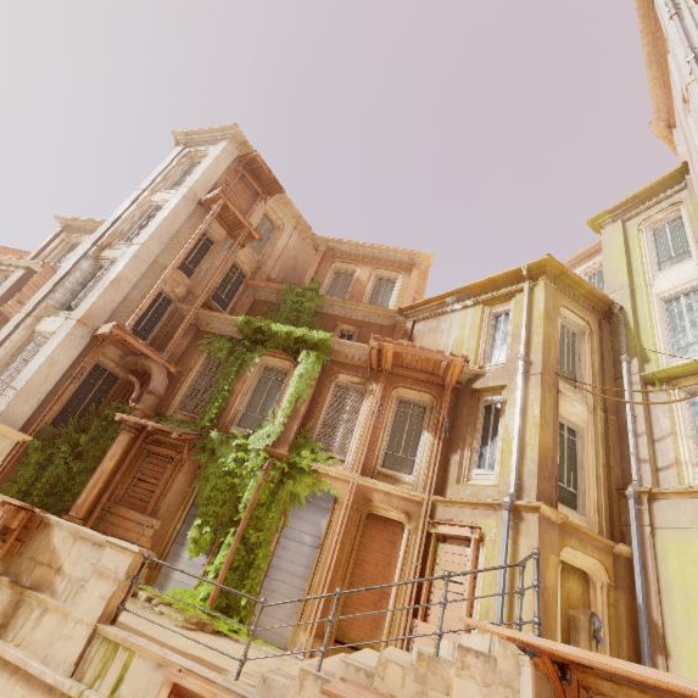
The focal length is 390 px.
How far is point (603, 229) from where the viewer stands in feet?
56.5

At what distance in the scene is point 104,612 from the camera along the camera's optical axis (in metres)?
5.60

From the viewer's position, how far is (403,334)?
56.3 ft

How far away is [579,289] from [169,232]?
15.9 metres

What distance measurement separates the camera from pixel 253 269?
1990cm

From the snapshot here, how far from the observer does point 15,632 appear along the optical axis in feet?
18.4

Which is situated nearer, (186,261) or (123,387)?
(123,387)

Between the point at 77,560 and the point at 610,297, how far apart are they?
17596mm

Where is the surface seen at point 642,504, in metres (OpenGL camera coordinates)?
(7.67, -4.09, -10.42)

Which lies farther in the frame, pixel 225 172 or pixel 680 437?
pixel 225 172

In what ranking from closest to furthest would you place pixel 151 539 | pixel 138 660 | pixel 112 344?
pixel 138 660
pixel 151 539
pixel 112 344

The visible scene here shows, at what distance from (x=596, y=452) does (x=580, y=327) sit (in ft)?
15.3

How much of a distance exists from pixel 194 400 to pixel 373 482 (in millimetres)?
7118

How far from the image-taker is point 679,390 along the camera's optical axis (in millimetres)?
11838

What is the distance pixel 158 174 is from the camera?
61.2 ft

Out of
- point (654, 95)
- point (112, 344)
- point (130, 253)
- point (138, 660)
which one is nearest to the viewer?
point (138, 660)

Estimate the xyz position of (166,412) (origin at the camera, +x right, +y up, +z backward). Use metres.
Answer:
(-6.47, -2.24, -13.52)

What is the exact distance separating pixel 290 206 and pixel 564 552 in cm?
1980

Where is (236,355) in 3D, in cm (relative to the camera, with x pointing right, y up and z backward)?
(-423, -23, -1452)

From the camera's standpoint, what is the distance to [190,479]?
12007 mm

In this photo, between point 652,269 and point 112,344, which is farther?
point 652,269

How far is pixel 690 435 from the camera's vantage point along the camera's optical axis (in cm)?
1099

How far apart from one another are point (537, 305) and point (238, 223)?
13.0 metres
